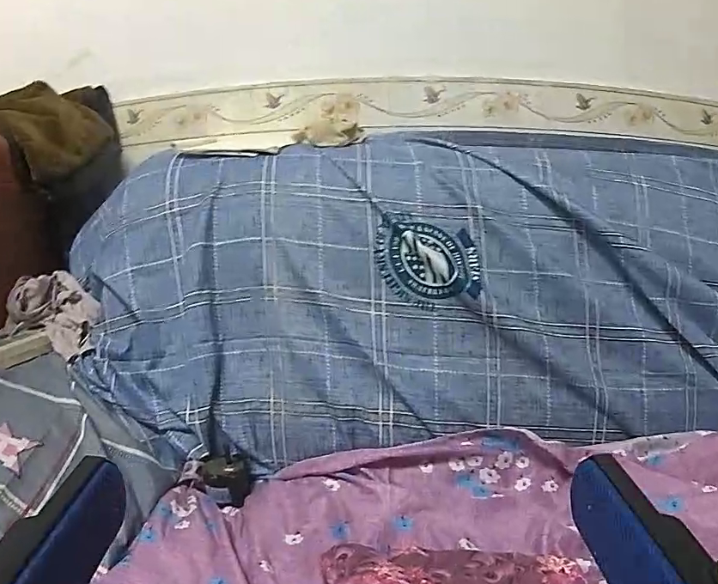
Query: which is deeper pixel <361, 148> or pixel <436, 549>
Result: pixel <361, 148>
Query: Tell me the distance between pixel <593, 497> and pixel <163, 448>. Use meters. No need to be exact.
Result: 0.66
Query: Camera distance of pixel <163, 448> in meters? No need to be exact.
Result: 0.66
